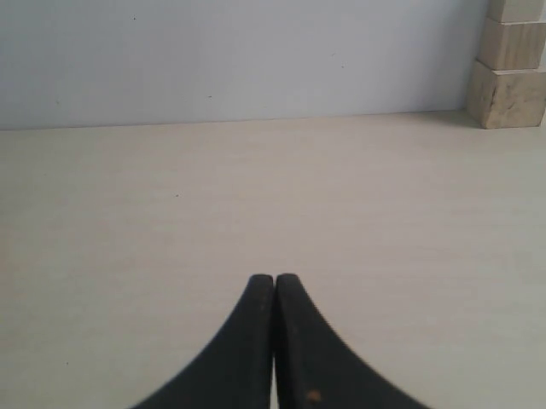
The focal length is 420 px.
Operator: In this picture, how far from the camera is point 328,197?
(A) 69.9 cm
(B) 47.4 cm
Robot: B
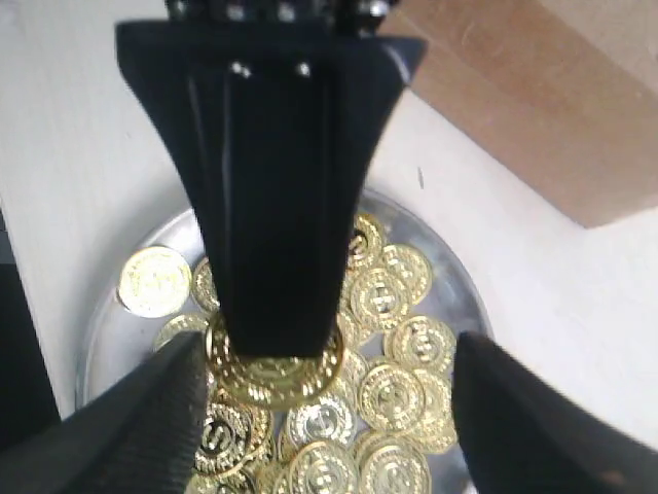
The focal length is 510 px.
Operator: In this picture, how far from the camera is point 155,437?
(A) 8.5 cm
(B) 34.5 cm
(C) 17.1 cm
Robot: A
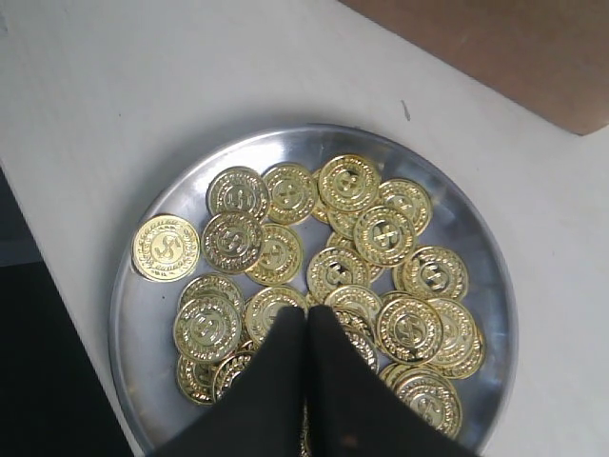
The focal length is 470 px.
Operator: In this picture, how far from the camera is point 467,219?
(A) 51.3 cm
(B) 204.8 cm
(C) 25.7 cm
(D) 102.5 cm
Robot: C
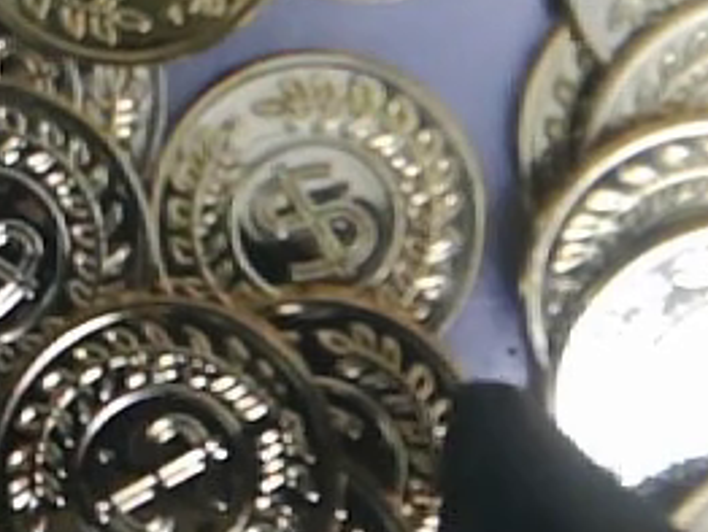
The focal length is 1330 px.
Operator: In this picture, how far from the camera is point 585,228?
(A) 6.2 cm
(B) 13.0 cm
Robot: B
